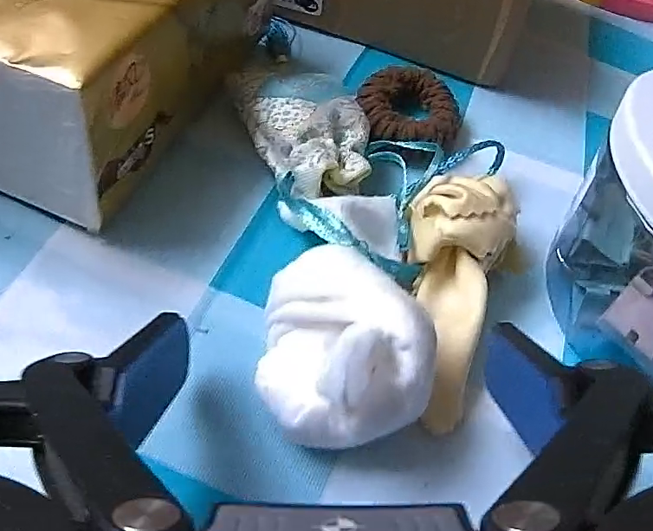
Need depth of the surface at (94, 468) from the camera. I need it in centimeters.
6.9 cm.
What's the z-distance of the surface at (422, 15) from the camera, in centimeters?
26.8 cm.
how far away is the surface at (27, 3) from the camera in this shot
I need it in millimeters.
177 mm.
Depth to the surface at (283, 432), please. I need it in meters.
0.170 m.
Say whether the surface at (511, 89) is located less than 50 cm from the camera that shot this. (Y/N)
Y.
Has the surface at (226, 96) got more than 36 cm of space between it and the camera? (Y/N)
N.
